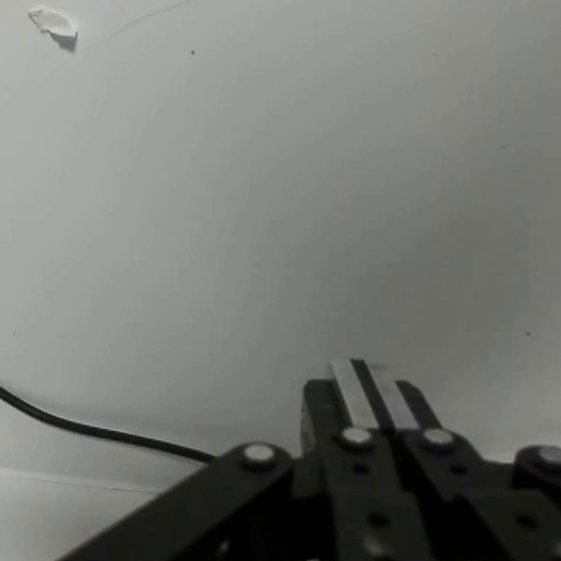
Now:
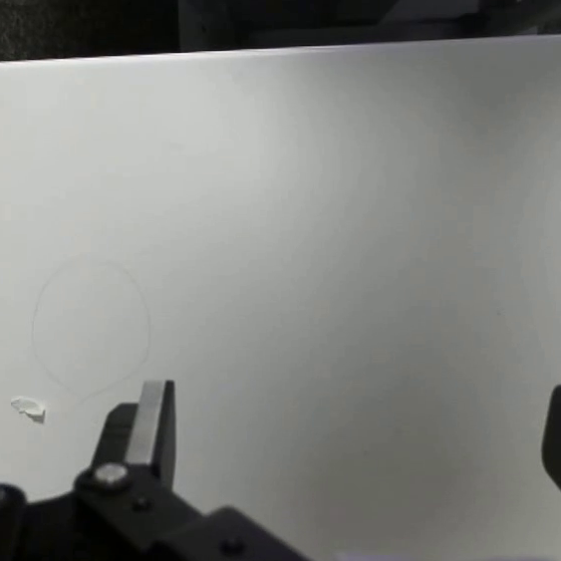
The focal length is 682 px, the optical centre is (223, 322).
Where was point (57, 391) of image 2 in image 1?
[99, 4]
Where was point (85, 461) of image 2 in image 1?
[128, 117]
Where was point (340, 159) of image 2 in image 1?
out of view
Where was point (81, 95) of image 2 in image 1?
out of view
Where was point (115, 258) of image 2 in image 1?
out of view
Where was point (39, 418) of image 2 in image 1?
[68, 42]
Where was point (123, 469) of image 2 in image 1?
on the gripper
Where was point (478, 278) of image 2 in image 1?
out of view
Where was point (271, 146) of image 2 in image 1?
out of view
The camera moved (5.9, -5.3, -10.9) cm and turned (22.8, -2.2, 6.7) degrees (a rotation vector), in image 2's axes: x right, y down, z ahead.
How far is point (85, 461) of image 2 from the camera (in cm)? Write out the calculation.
Match in image 1: (128, 117)
Lens distortion: small
Without the rotation = (128, 117) rotated by (-22.8, 2.2, -6.7) degrees = (151, 405)
Disparity in x = 151 − 85 = 66 px
Pixels from centre = 151 − 223 = -72 px
Depth = (focal length × move right − pixels from centre × move ahead) ÷ disparity = (682 × 5.9 − (-72) × (-10.9)) ÷ 66 = (4023.8 − 784.8) ÷ 66 = 3239 ÷ 66 = 49.1 cm
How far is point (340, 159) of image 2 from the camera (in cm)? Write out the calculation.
Match in image 1: out of view, so can't triangulate
Depth by eye ≈ 42.0 cm
